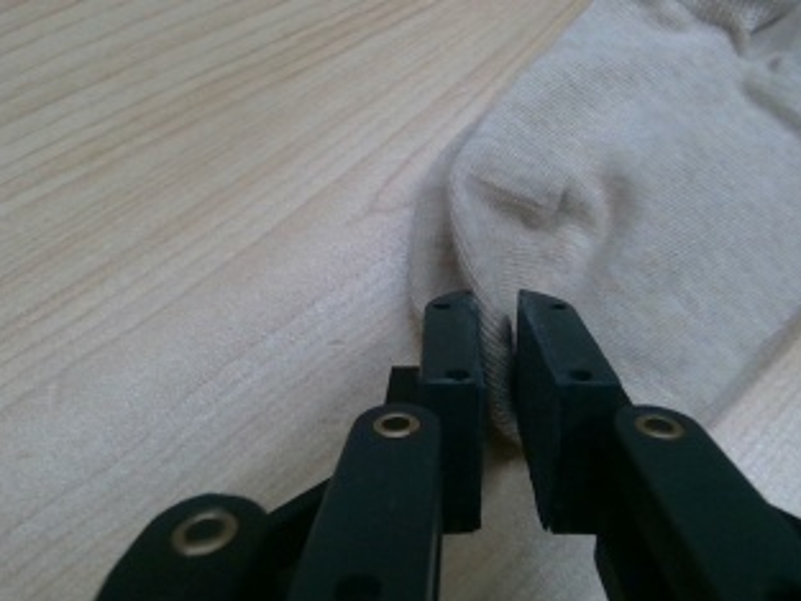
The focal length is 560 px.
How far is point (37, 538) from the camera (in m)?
0.098
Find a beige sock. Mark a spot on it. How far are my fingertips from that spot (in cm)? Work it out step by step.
Where the fingertips would meet: pixel (487, 344), depth ~ 11.4 cm
Beige sock: pixel (669, 185), depth ~ 12.5 cm
Ahead = object depth - fingertip depth = 12.5 - 11.4 = 1.1 cm
Right of the fingertips ~ 4.2 cm
Down from the fingertips ~ -3.5 cm
Straight-line distance = sqrt(ahead**2 + right**2 + down**2) = sqrt(1.1**2 + 4.2**2 + (-3.5)**2) = 5.6 cm
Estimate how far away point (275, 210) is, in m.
0.129
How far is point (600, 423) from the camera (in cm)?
7.3
